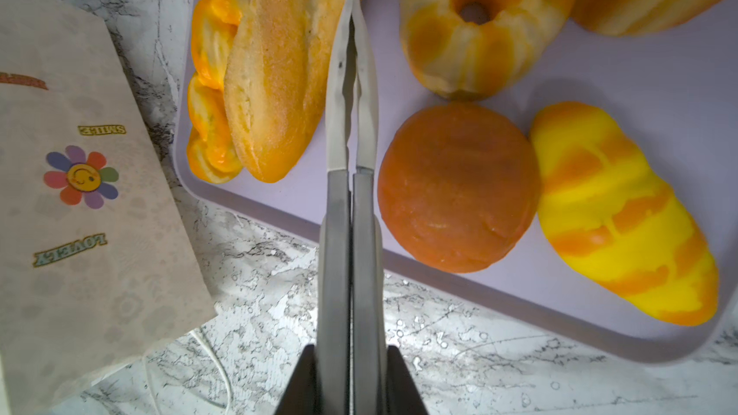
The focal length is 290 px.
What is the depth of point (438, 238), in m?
0.158
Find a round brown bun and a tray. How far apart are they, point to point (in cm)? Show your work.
Round brown bun: pixel (458, 174), depth: about 15.3 cm
Tray: pixel (687, 85), depth: about 15.9 cm
Difference across the image: about 13.5 cm
Depth difference = 15.9 - 15.3 = 0.6 cm
Straight-line distance = sqrt(difference across the image^2 + depth difference^2) = sqrt(13.5^2 + 0.6^2) = 13.5 cm
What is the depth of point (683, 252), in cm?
13.9
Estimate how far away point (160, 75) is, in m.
0.259
